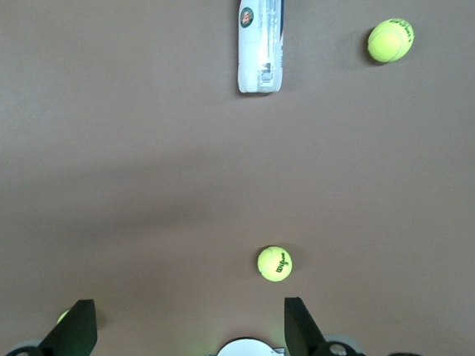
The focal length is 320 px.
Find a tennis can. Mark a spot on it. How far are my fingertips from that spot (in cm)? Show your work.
Where the fingertips would meet: pixel (190, 303), depth ≈ 16.4 cm
Tennis can: pixel (259, 38), depth ≈ 52.2 cm
Forward = object depth - fingertip depth = 52.2 - 16.4 = 35.8 cm
Right of the fingertips ≈ 8.9 cm
Down from the fingertips ≈ -30.2 cm
Total distance = √(forward² + right² + down²) = √(35.8² + 8.9² + (-30.2)²) = 47.7 cm
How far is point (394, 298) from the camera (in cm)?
70.4
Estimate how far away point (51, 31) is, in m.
0.580
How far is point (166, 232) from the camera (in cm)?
67.9
